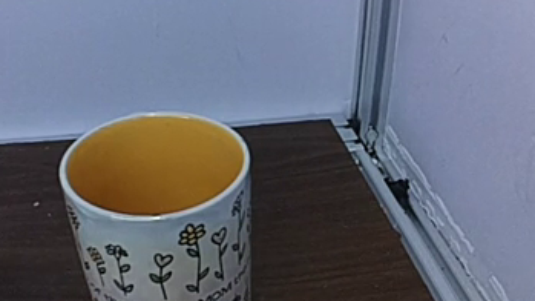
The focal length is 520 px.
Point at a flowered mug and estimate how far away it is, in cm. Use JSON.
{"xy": [157, 183], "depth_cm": 27.6}
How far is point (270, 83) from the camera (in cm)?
51.6
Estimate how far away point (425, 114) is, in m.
0.446
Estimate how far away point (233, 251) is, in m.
0.229
